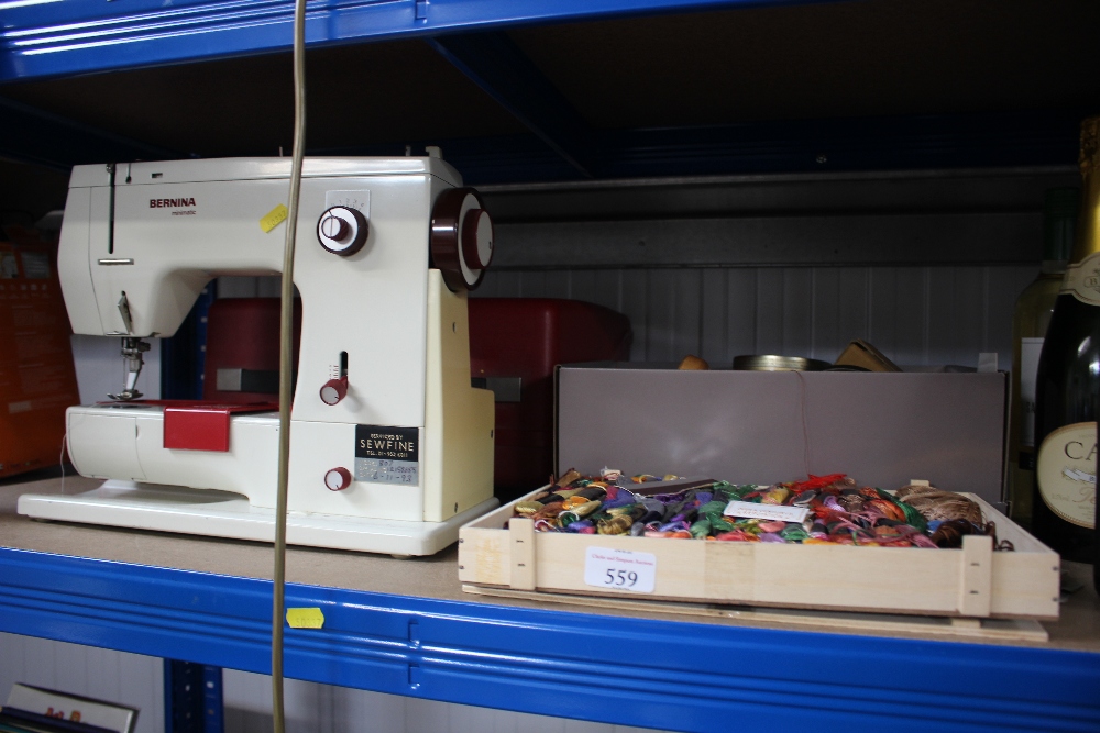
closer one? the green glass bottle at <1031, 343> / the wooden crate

the wooden crate

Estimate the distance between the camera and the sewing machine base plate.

63.8 centimetres

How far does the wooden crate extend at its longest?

33.1 centimetres

